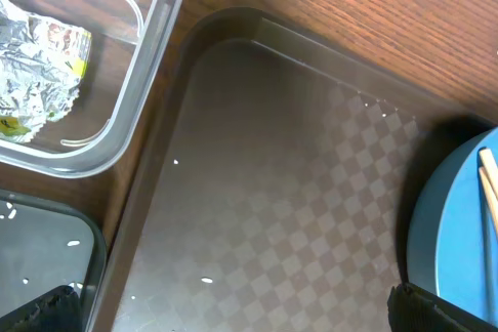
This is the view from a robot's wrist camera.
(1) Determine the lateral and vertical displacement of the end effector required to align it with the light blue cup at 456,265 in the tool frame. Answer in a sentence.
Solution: It's 18.1cm right and 10.2cm down.
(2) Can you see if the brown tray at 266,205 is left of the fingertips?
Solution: No
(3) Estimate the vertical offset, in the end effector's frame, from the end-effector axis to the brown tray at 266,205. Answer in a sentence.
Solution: Go 3.8cm down.
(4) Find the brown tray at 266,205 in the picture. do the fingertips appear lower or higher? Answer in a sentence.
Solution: The fingertips are lower in the picture.
